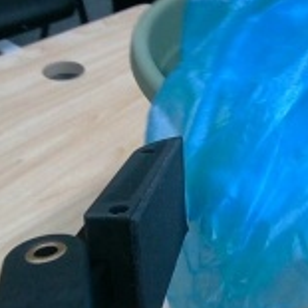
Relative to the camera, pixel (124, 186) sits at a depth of 8cm.
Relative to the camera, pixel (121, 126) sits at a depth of 50cm.
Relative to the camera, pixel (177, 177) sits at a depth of 10cm.
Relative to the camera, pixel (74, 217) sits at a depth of 40cm.
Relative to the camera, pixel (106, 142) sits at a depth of 48cm.
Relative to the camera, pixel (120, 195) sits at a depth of 8cm.
